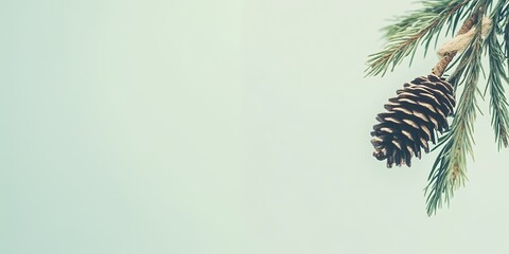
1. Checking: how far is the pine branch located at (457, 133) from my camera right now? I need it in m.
Approximately 0.671 m.
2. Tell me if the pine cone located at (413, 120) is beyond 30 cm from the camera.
Yes.
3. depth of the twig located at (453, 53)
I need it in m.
Approximately 0.679 m.
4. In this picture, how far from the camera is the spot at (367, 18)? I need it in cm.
Approximately 69.9 cm.
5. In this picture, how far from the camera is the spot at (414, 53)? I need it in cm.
Approximately 68.4 cm.
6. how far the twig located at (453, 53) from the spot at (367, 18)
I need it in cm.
Approximately 6.4 cm.
